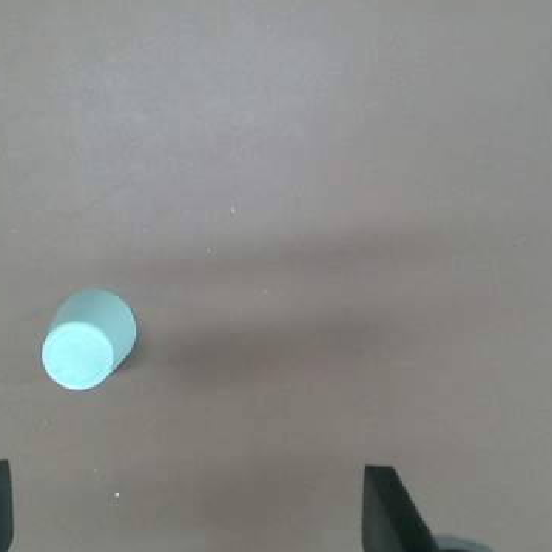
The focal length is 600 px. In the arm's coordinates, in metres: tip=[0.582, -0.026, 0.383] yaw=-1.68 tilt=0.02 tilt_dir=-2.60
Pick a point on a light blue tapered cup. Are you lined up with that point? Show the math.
Light blue tapered cup: at (91, 336)
Spot straight below the gripper: (213, 272)
Gap right in the picture ≈ -0.095 m
Gap up in the picture ≈ -0.037 m
Picture right, in the arm's axes = (cos(yaw), sin(yaw)) = (cos(-1.68), sin(-1.68)) = (-0.109, -0.994)
Picture up, in the arm's axes = (-sin(yaw), cos(yaw)) = (0.994, -0.109)
Move = gap right × picture right + gap up × picture up = -0.095 × (-0.109, -0.994) + (-0.037) × (0.994, -0.109) = (-0.026, 0.098) m
Goal = tip + move = (0.582, -0.026) + (-0.026, 0.098) = (0.556, 0.072) m
Distance to move = √((-0.026)² + 0.098²) = 0.101 m
Lined up (within 0.02 m)? 0.101 ≥ 0.02, so no
